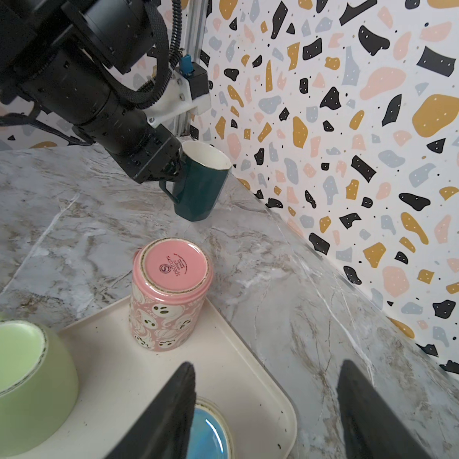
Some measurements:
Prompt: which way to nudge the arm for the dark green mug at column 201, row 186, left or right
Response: The answer is left.

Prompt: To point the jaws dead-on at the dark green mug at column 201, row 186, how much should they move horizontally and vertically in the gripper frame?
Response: Move 9.9 cm left and 4.2 cm down.

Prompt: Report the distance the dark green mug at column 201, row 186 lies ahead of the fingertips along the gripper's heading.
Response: 32.8 cm ahead.

